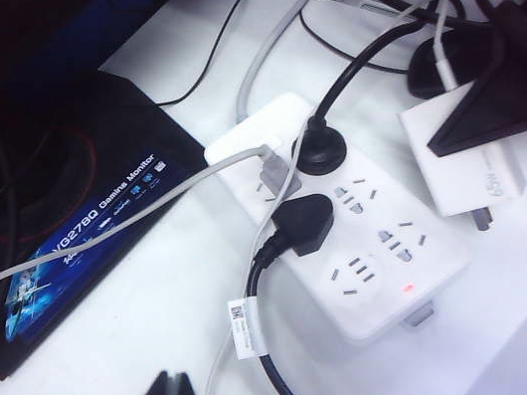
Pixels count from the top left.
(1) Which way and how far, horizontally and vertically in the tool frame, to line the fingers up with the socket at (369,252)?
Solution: 10.2 centimeters to the right / 8.8 centimeters down.
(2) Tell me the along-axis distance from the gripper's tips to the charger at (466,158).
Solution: Roughly 16.2 centimeters.
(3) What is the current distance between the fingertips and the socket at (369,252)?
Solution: Roughly 21.3 centimeters.
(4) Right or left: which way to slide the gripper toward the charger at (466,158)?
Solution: Right.
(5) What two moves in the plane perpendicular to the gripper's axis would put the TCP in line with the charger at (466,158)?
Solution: 14.3 centimeters to the right / 2.3 centimeters down.
